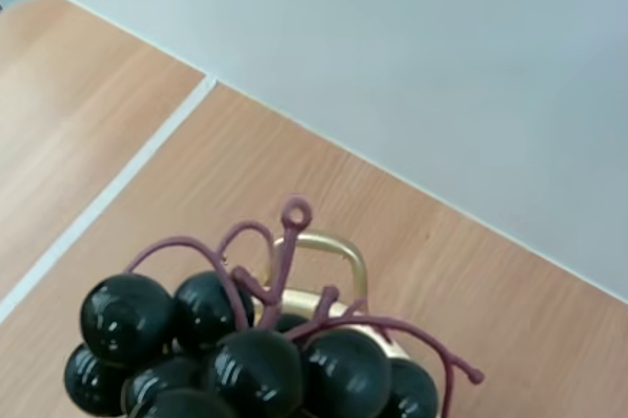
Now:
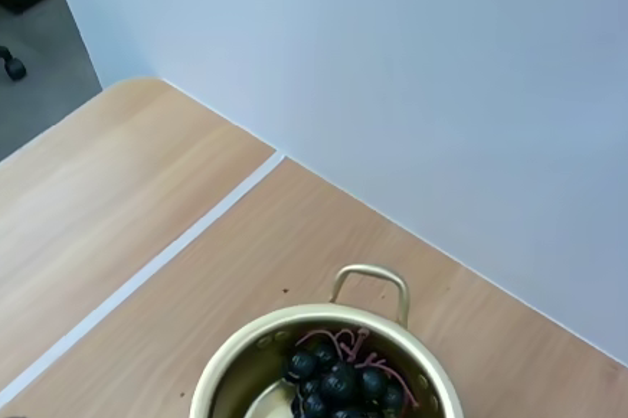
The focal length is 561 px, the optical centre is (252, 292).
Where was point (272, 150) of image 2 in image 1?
[201, 75]
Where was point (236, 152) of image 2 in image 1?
[159, 80]
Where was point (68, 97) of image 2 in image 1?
hidden
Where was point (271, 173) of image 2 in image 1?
[200, 105]
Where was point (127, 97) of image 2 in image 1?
[20, 24]
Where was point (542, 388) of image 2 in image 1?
[548, 357]
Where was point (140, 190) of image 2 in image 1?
[42, 146]
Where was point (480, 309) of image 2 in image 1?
[467, 259]
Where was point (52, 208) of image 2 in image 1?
out of view
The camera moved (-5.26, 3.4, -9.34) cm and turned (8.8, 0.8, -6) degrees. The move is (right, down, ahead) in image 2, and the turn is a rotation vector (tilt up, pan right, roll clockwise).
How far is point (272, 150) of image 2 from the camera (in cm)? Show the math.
Match in image 1: (201, 75)
Lens distortion: small
Corrected for the turn = (201, 75) rotated by (-8.8, -0.8, 6) degrees = (213, 165)
Disparity in x = 213 - 272 = -59 px
Pixels from centre = 213 - 252 = -39 px
Depth = (focal length * move right - pixels from centre * move ahead) / disparity = (561 * (-5.26) - (-39) * (-9.34)) / (-59) = (-2950.86 - 364.26) / (-59) = -3315.12 / (-59) = 56.2 cm
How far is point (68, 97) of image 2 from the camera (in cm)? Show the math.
Match in image 1: hidden, so can't triangulate
Depth: about 170.1 cm
